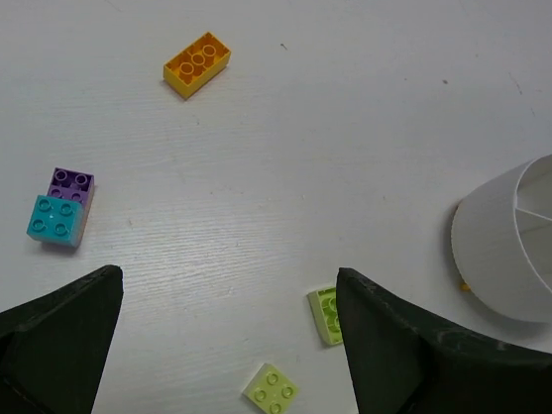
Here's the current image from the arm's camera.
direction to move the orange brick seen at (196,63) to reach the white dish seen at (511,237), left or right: right
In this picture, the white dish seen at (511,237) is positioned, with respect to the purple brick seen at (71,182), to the right.
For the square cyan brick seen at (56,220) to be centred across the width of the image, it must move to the right.
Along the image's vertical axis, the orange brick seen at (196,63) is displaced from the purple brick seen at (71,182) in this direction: up.
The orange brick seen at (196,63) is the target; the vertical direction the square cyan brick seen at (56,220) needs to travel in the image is up.
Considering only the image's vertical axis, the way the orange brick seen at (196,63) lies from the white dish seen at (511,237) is up.
